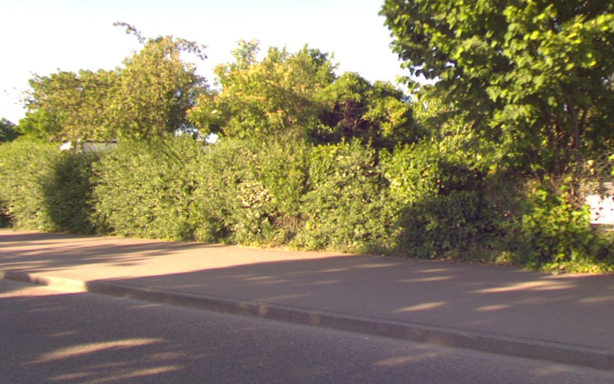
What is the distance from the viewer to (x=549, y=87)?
7.64 m

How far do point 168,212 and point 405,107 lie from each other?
599cm

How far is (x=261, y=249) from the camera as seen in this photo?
974cm

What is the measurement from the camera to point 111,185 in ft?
44.0

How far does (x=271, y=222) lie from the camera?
1076 cm

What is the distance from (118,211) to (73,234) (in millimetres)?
1058

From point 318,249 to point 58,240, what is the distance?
5.92 m

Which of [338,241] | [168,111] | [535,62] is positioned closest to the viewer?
[535,62]

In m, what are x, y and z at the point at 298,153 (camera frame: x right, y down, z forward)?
(-0.15, -0.70, 10.74)

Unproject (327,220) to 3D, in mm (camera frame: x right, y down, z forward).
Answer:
(375, 486, 10251)

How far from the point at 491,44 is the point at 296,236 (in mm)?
4909

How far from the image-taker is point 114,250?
10215mm

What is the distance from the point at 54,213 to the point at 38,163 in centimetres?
140

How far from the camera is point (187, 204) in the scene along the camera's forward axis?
1239 cm

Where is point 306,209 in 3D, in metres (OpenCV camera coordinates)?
(0.00, 0.33, 11.00)

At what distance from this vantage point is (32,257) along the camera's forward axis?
9904 millimetres

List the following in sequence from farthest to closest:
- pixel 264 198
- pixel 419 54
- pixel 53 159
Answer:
pixel 53 159 → pixel 264 198 → pixel 419 54

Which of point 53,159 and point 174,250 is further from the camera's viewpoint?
point 53,159

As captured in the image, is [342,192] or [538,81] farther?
[342,192]

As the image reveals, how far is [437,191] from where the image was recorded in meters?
8.98

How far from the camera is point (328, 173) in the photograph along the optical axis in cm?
1031

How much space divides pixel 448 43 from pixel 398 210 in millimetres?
2860
